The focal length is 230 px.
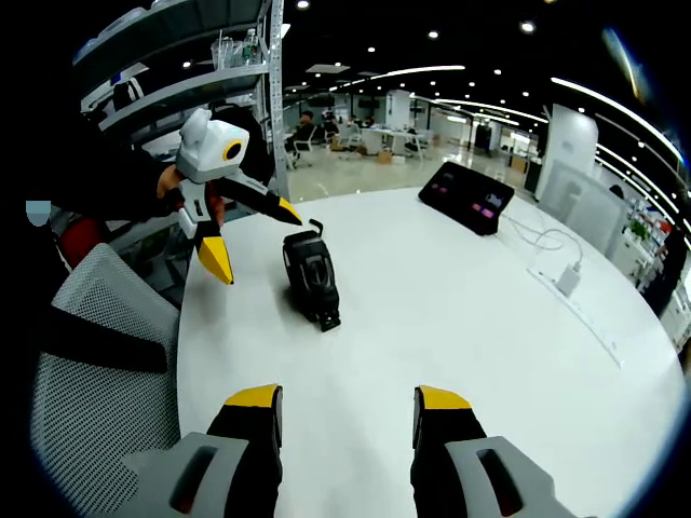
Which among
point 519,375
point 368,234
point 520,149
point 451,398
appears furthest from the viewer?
point 520,149

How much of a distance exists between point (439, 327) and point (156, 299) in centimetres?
38.4

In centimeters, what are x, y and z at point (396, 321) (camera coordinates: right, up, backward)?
(5.8, -5.3, -25.8)

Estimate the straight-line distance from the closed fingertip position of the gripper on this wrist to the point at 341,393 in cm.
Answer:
8.3

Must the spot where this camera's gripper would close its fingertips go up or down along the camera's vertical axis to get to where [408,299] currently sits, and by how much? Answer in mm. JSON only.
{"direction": "up", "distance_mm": 31}

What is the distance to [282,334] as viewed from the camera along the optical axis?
248 mm

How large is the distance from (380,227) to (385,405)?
32.8 centimetres

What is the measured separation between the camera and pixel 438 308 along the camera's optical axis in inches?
10.64

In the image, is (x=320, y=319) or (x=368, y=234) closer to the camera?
(x=320, y=319)

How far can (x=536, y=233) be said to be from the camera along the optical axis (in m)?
0.453

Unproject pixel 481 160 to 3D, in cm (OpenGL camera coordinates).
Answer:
(295.4, 253.5, -394.3)

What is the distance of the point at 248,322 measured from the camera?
0.261 m

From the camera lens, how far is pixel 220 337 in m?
0.242

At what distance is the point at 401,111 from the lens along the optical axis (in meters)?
4.327

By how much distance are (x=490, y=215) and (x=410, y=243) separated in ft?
0.707

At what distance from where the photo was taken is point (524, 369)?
0.623ft

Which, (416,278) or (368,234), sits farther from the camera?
(368,234)

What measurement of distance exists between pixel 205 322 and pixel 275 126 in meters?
0.886

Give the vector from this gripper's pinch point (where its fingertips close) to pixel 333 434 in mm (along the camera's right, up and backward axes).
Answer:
(-16, -74, -37)

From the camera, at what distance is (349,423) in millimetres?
170

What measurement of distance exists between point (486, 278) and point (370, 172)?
3170 millimetres

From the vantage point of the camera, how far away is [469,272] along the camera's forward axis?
324mm

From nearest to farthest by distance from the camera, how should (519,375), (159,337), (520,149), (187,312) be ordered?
(519,375) < (159,337) < (187,312) < (520,149)

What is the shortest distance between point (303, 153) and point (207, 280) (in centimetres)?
442.0

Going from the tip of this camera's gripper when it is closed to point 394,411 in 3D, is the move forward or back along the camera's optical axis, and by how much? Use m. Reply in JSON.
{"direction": "forward", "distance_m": 0.051}

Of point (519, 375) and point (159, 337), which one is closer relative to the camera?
point (519, 375)

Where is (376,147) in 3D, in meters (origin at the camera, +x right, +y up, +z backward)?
(0.537, 2.317, -3.659)
